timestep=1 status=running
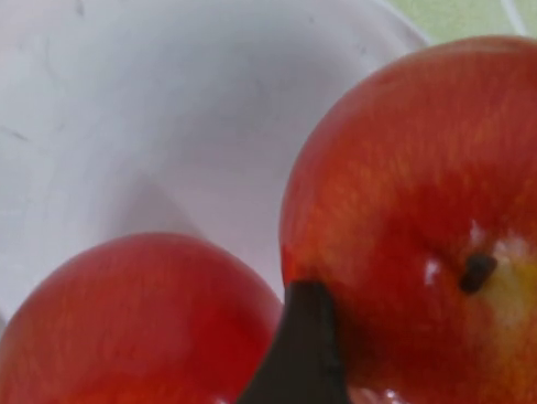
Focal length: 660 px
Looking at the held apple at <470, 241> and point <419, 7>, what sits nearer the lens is the held apple at <470, 241>.
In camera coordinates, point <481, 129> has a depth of 0.10 metres.
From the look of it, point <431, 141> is 0.10 metres from the camera.
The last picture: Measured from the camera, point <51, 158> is 0.21 metres away.
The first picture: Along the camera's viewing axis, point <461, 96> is 0.10 metres out.
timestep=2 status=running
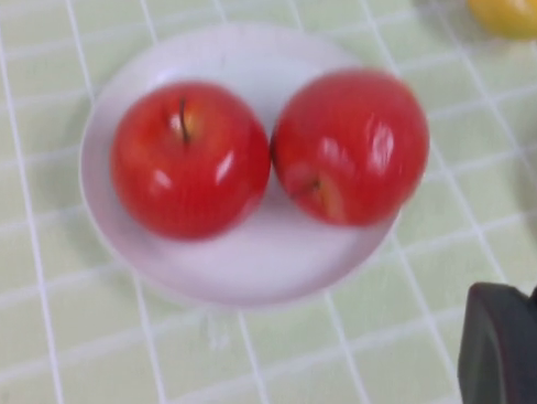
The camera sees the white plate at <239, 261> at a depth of 0.36 metres.
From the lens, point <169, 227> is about 0.32 metres away.
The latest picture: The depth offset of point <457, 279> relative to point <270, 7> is -0.09 metres.
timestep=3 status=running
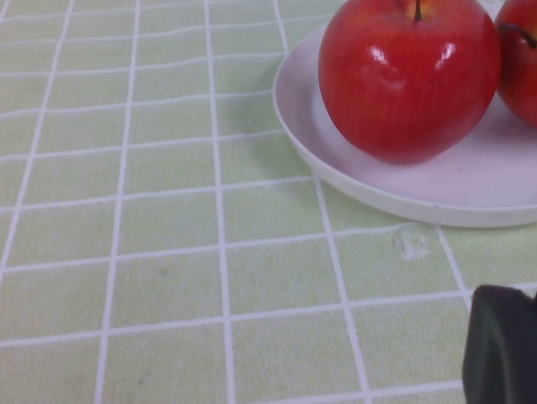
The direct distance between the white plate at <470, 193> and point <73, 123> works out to 0.21 metres.
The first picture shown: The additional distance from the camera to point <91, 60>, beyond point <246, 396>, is 0.12 metres.
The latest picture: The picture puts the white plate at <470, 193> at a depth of 0.30 metres.
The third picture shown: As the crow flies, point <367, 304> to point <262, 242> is 0.06 metres.
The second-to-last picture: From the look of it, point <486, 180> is 0.38 metres from the camera.
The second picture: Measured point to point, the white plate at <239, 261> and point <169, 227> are 0.05 metres apart.
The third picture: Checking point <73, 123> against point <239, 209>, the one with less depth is point <239, 209>.
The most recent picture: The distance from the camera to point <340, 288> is 0.27 metres.
